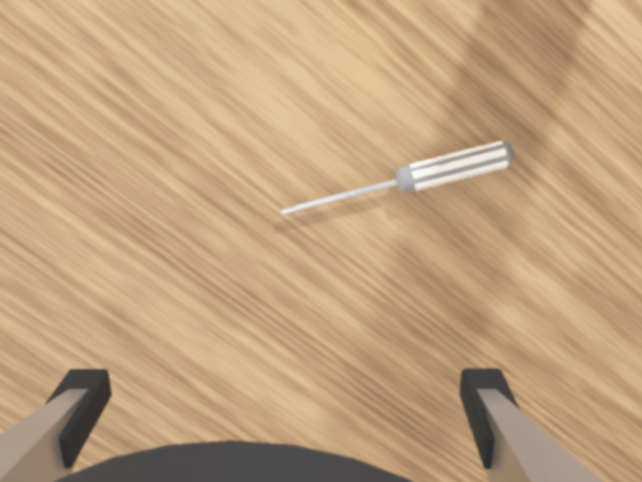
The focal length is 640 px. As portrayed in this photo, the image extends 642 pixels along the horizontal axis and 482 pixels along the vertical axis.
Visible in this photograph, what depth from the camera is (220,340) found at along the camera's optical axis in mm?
454

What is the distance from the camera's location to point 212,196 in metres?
0.421

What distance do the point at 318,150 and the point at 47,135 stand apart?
0.176m

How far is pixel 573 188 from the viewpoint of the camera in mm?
409

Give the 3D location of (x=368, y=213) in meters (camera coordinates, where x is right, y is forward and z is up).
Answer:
(0.031, 0.420, 0.018)

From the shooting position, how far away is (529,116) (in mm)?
397

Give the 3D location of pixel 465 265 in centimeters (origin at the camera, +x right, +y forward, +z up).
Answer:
(9.8, 42.9, -1.6)

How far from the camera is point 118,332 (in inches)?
17.94

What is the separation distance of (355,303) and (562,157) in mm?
165

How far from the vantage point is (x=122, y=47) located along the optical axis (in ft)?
1.295

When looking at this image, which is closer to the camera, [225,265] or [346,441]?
[225,265]

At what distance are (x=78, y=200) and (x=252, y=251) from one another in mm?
121

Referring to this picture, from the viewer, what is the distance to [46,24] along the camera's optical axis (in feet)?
1.288

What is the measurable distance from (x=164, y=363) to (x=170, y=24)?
23.3cm

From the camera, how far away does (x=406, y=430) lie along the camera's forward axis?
1.544 ft
